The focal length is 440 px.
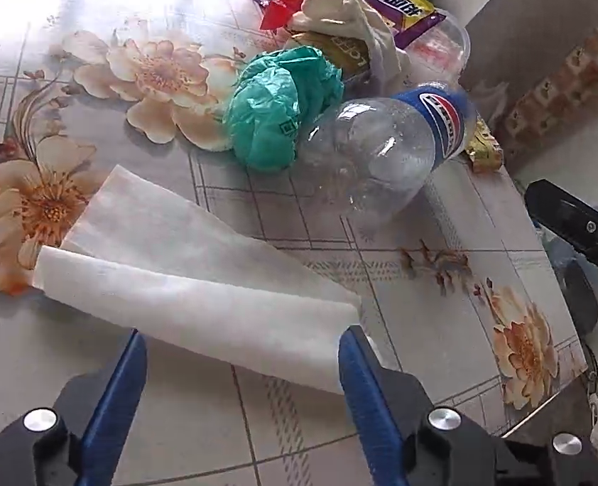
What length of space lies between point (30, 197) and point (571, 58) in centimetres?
184.8

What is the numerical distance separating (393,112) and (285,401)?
0.163 metres

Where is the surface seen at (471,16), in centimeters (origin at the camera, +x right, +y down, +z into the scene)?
(64.1, -79.1, 132.5)

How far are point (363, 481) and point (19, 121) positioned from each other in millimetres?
243

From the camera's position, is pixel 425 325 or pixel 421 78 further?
pixel 421 78

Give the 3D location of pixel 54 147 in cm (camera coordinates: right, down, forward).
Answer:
(-11.7, -4.6, 18.4)

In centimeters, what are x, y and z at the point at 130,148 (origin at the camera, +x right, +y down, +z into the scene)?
(-8.6, -4.9, 20.9)

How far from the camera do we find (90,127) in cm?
20.2

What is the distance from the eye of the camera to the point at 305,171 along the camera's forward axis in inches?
10.86

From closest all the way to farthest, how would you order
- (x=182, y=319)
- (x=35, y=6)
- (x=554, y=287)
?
(x=182, y=319), (x=35, y=6), (x=554, y=287)

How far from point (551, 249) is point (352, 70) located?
5.199ft

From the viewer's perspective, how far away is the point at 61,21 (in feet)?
0.747

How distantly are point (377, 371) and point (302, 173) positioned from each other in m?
0.191

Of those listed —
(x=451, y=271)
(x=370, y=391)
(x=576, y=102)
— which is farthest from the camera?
(x=576, y=102)

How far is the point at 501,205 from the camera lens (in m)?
0.432

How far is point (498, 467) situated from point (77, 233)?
0.553 feet

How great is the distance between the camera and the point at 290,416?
183mm

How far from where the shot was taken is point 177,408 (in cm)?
15.8

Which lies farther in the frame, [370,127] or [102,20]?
[102,20]

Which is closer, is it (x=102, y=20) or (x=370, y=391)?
(x=370, y=391)

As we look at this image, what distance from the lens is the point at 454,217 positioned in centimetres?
35.6

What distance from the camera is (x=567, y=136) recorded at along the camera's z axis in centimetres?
163.0

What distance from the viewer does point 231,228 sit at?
0.721 ft
